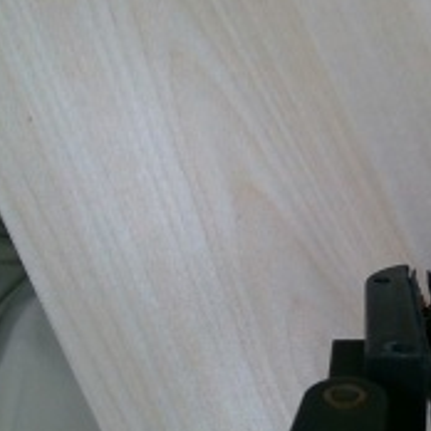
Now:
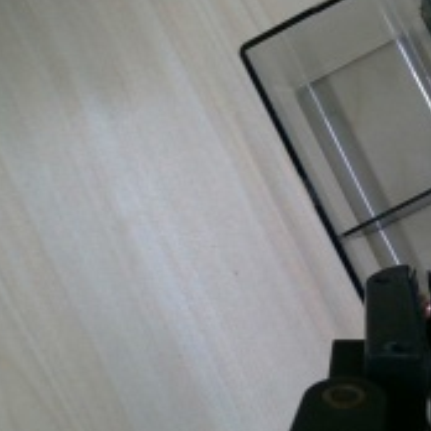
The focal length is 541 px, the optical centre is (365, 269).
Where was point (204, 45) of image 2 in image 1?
out of view
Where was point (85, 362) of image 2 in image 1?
out of view
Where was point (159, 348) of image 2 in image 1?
out of view
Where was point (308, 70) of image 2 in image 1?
out of view
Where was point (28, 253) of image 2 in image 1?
out of view
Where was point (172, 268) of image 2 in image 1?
out of view
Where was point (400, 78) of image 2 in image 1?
out of view
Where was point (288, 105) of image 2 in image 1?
out of view
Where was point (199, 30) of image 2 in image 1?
out of view
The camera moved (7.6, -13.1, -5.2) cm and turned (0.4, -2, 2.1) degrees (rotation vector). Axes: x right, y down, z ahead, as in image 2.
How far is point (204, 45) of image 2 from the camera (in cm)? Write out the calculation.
Same point in image 1: out of view, so can't triangulate
Estimated depth ≈ 20.7 cm
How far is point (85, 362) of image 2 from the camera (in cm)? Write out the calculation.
Same point in image 1: out of view, so can't triangulate
Estimated depth ≈ 21.0 cm
